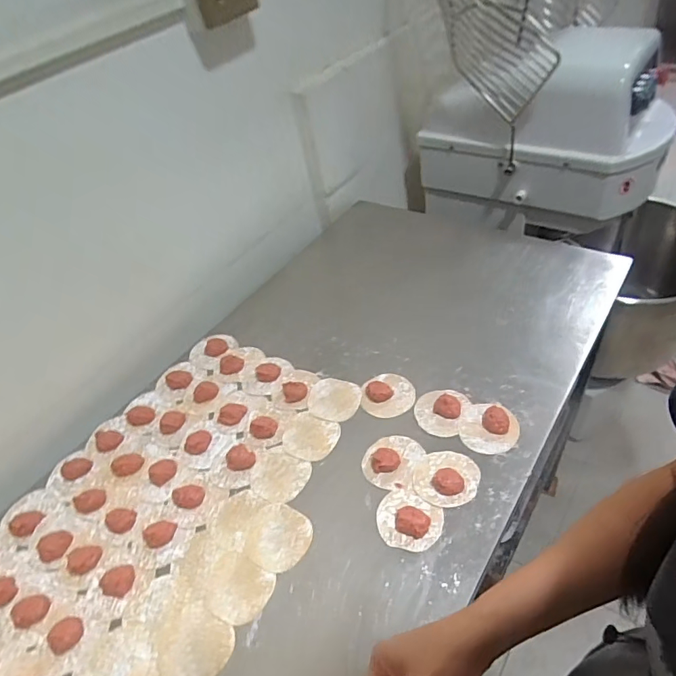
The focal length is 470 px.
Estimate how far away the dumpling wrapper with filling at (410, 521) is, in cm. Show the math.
Endpoints: (376, 521), (444, 521)
Real size ~ 8.5 cm
Apparent size = 444 - 376 = 68 px
Depth = focal length * real size / apparent size = 470 * 8.5 / 68 = 58.8 cm
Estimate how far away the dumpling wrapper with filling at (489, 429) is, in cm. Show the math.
Endpoints: (458, 429), (520, 429)
Real size ~ 8.7 cm
Apparent size = 520 - 458 = 62 px
Depth = focal length * real size / apparent size = 470 * 8.7 / 62 = 66.0 cm
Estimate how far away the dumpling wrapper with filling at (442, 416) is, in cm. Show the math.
Endpoints: (414, 405), (470, 405)
Real size ~ 8.3 cm
Apparent size = 470 - 414 = 56 px
Depth = focal length * real size / apparent size = 470 * 8.3 / 56 = 69.7 cm
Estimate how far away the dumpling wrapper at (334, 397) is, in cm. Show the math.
Endpoints: (307, 399), (361, 399)
Real size ~ 8.3 cm
Apparent size = 361 - 307 = 54 px
Depth = focal length * real size / apparent size = 470 * 8.3 / 54 = 72.2 cm
